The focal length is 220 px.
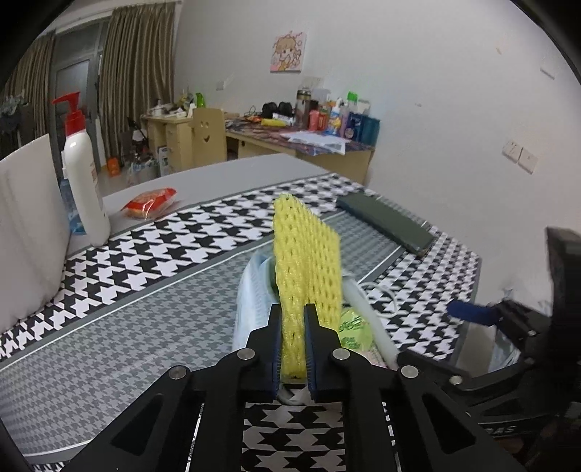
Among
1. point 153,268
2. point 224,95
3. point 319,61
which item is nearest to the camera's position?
point 153,268

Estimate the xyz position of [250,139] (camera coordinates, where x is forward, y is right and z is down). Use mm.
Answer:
(760, -157, -431)

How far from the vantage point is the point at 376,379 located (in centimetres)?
6.3

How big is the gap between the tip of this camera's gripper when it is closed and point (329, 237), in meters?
0.065

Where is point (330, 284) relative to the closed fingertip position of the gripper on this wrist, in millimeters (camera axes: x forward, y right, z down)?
(19, 27, -13)

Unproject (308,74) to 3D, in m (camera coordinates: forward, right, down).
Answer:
(1.028, 0.098, -1.076)

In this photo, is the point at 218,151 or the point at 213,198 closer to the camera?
the point at 213,198

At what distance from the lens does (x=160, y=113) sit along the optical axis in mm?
1802

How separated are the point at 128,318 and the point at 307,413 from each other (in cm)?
16.3

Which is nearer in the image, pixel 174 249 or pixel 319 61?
pixel 174 249

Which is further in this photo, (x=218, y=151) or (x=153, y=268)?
(x=218, y=151)

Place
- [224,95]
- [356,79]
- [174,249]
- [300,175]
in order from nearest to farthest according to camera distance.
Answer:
1. [174,249]
2. [300,175]
3. [356,79]
4. [224,95]

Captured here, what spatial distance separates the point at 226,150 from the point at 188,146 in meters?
0.804

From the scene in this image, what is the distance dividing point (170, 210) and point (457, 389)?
36.4cm

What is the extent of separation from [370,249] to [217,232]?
19.2cm

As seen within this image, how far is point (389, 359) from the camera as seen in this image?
142 mm

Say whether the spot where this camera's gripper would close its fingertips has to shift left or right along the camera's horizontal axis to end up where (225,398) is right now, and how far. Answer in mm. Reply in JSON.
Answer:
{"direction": "left", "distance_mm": 20}

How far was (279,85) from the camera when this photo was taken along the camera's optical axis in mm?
1203

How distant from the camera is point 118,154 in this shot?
2.299 m

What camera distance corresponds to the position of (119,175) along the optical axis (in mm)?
2211

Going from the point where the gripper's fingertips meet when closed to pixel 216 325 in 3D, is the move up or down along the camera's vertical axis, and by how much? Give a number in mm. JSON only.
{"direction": "down", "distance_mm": 23}

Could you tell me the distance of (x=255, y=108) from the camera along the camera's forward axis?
1.443 meters

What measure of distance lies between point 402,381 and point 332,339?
1.44 inches

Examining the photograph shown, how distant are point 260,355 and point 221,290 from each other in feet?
0.410

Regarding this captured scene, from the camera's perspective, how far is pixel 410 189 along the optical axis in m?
0.954

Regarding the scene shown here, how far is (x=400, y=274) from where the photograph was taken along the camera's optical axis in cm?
24.2

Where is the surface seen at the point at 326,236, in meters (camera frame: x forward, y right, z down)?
(0.166, 0.025, -0.012)
